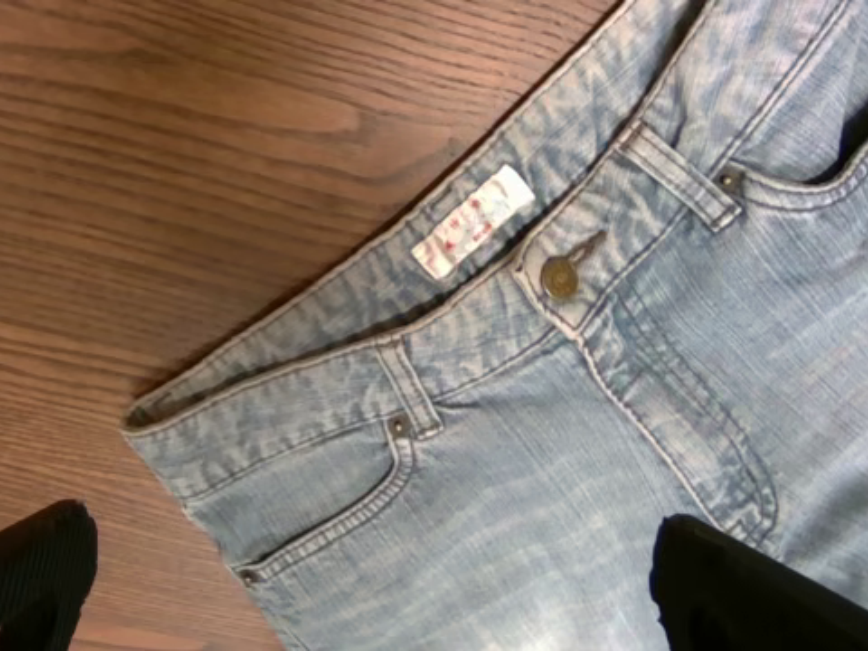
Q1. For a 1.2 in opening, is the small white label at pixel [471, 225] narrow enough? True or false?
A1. True.

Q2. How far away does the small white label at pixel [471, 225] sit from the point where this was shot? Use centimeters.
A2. 24.1 cm or so.

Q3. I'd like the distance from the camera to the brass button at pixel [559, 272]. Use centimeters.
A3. Roughly 24.9 cm from the viewpoint.

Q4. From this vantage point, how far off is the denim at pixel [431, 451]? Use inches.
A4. Close to 11.0 in.

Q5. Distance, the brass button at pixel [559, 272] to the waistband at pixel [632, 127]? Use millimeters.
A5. Somewhere around 63 mm.

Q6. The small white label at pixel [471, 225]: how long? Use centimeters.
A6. About 5.3 cm, I think.

